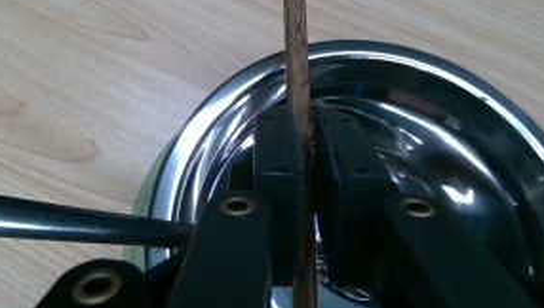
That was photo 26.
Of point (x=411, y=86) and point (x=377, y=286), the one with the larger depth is point (x=411, y=86).
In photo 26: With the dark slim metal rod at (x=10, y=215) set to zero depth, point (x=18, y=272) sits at 2.6 in.
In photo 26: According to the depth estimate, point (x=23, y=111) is 7.3 in from the camera.
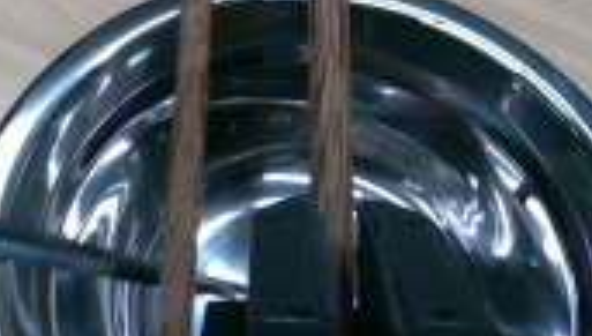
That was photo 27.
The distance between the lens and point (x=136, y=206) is 6.5 in.
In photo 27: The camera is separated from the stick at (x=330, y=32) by 5.2 in.
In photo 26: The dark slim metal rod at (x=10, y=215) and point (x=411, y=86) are 5.2 in apart.
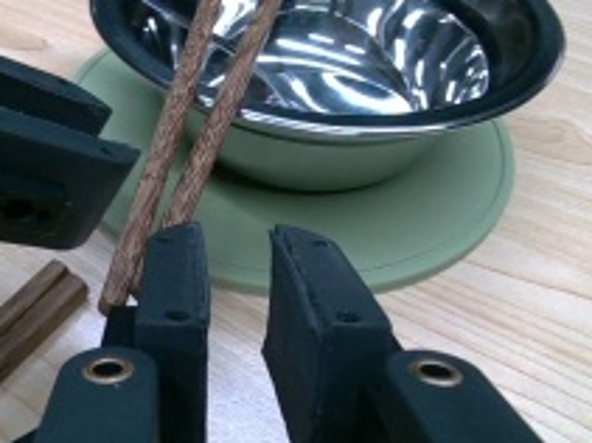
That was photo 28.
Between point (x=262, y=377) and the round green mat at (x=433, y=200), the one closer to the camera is point (x=262, y=377).
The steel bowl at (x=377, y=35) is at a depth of 9.0 in.
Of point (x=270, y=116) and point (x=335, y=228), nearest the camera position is point (x=270, y=116).
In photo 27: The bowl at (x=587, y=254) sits 6.3 in from the camera.
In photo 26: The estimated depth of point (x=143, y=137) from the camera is 7.3 in.
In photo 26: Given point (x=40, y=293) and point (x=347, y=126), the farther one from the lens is point (x=40, y=293).
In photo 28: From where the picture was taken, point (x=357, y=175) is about 7.3 in away.
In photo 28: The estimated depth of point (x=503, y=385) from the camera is 6.5 in.
